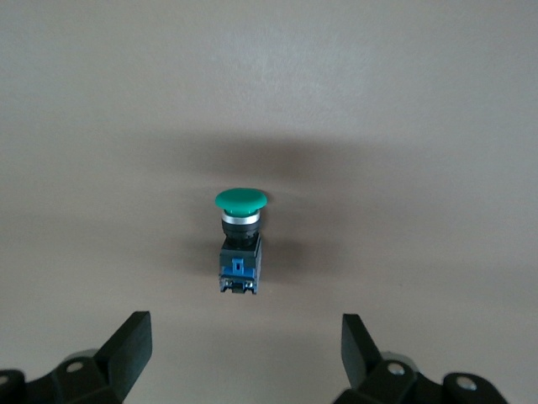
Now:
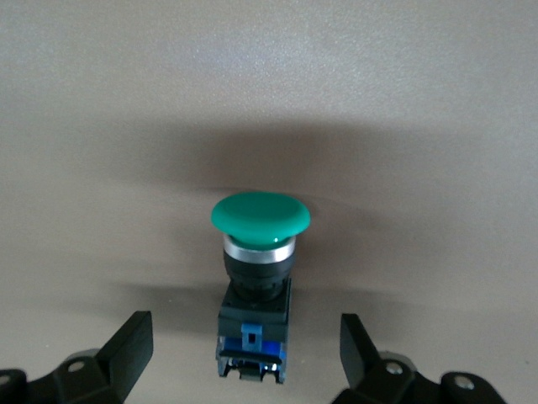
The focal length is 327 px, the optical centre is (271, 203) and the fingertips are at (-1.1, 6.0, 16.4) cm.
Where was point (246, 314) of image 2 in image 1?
[234, 252]
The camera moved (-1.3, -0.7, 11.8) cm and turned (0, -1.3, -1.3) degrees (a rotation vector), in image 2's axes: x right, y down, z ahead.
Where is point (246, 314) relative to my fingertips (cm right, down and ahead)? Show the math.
In image 1: (234, 252)
Lens distortion: small
With the camera's turn undone = (234, 252) rotated by (0, 1.3, 1.3) degrees = (240, 251)
Parallax in y = 251 − 314 = -63 px
Pixels from centre = 251 − 203 = 48 px
Depth = (focal length × move down − pixels from centre × move ahead) / parallax = (327 × (-0.7) − 48 × 11.8) / (-63) = (-228.9 − 566.4) / (-63) = -795.3 / (-63) = 12.6 cm
Right of the camera = (x − centre x) × depth / focal length = (246 − 271) × 12.6 / 327 = -1.0 cm
Down from the camera = (y − centre y) × depth / focal length = (314 − 203) × 12.6 / 327 = 4.3 cm
From the fingertips = (right, down, depth) − fingertips = (-1.0, 4.3, 12.6) − (-1.1, 6.0, 16.4) = (0.1, -1.7, -3.8) cm
Is that point where the fingertips would close? no
